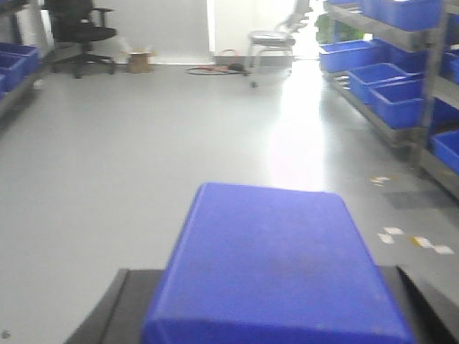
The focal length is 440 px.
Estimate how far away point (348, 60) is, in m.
3.659
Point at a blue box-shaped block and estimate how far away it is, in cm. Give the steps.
Pixel: (272, 298)
Opposite edges: (154, 295), (390, 295)
Size in pixels = 390 - 154 = 236 px
Actual size: about 4.2 cm
Distance from the camera = focal length * actual size / size in pixels = 440 * 4.2 / 236 = 7.8 cm
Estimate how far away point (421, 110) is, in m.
2.344
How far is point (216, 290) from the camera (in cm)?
7.8
